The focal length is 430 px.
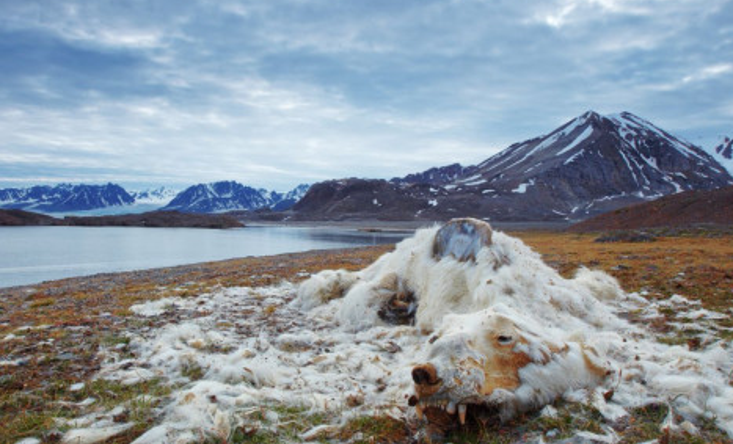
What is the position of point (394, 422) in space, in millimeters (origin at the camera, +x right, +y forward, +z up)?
(258, 3765, -1815)

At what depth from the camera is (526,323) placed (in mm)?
4579

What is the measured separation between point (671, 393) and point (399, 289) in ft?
15.7

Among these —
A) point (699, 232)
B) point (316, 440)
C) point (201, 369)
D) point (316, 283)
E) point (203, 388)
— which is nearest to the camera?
point (316, 440)

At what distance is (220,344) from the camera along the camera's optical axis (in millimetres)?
6482

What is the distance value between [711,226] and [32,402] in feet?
144

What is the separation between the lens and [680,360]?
4.72 m

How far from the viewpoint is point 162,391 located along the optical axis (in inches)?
185

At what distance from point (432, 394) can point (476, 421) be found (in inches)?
19.5

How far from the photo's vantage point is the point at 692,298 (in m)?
8.50

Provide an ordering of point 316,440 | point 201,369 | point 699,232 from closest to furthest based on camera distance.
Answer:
point 316,440 < point 201,369 < point 699,232

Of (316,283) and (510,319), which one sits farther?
(316,283)

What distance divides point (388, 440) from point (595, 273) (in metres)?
7.46

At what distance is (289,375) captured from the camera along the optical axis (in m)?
5.12

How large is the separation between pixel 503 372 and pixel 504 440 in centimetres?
63

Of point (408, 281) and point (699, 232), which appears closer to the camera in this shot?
point (408, 281)

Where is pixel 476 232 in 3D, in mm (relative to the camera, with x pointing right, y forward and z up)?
(1892, 7264, -214)

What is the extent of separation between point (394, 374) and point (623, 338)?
3.40 metres

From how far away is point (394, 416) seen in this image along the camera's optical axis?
3.83 meters

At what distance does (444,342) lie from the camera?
392 cm

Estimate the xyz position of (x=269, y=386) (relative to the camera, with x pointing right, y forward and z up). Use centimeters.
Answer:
(-110, 481, -189)

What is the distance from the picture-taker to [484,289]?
6.29 m

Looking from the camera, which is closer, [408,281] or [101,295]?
[408,281]
